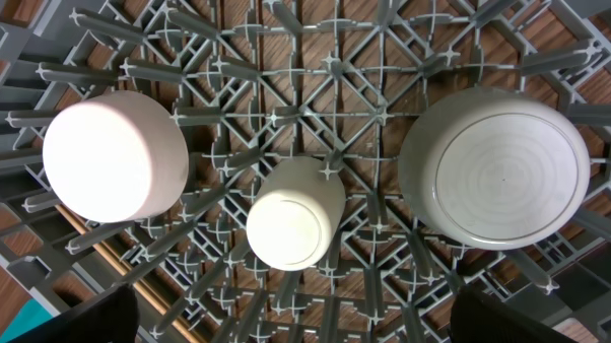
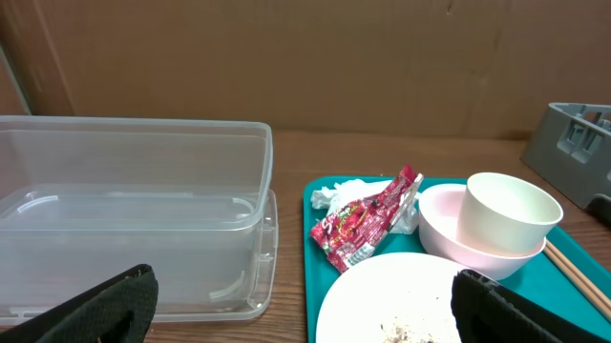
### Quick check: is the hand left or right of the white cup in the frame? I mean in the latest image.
left

